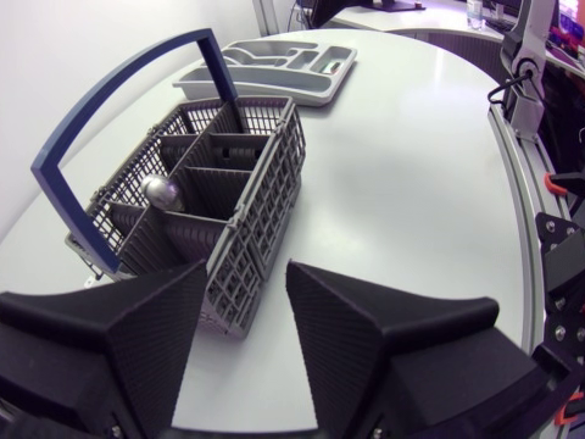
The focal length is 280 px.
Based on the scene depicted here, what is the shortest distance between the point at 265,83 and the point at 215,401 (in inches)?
22.05

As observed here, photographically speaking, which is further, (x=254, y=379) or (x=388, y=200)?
(x=388, y=200)

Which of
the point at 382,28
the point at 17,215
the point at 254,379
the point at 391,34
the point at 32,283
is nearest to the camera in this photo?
the point at 254,379

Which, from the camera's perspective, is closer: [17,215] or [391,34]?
[17,215]

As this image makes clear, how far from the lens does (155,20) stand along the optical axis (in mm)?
622

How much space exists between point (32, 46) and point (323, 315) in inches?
29.28

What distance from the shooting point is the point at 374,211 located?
1.024 ft

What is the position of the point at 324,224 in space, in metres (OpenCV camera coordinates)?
(0.037, 0.006, 0.310)

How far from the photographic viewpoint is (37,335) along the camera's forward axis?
3.0cm

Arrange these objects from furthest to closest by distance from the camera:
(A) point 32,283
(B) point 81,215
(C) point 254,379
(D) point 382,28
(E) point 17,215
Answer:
(D) point 382,28 → (E) point 17,215 → (A) point 32,283 → (C) point 254,379 → (B) point 81,215

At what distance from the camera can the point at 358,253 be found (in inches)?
11.11

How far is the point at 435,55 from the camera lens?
60.0cm

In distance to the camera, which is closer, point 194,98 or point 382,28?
point 194,98

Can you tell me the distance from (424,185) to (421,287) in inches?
5.44

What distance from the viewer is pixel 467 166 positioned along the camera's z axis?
13.28 inches

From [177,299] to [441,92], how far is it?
0.59 m

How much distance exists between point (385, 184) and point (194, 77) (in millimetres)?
508

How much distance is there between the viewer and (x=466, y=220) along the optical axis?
286 millimetres

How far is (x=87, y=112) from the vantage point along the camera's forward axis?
114mm

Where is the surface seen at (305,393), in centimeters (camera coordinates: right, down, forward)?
(1.7, 14.7, 20.2)

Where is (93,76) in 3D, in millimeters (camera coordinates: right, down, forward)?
(-506, -372, 507)

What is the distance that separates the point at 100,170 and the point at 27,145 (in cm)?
22.8

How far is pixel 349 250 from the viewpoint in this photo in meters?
0.29
